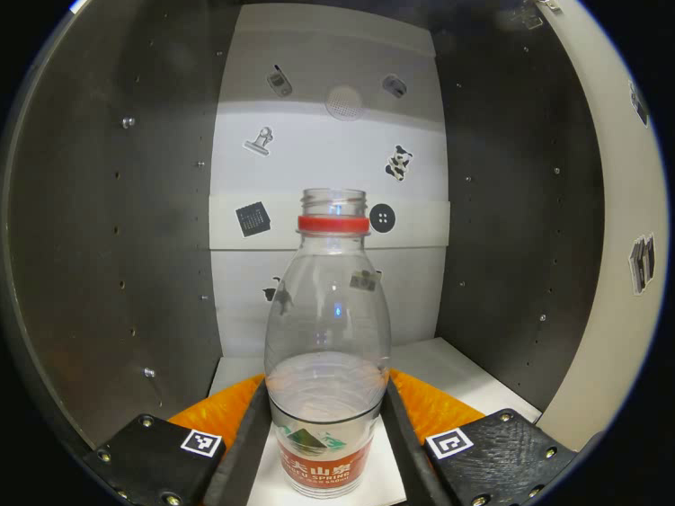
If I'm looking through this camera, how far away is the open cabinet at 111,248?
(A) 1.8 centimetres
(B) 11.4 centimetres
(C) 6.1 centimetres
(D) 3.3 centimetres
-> (B) 11.4 centimetres
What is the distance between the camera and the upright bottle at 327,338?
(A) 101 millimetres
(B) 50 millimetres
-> (A) 101 millimetres
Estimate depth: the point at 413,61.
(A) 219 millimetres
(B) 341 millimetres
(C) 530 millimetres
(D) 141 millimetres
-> (B) 341 millimetres
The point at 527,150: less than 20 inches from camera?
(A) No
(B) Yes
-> (B) Yes
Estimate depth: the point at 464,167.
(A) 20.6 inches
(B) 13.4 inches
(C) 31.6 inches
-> (B) 13.4 inches
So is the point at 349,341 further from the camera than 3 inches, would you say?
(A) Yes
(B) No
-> (A) Yes
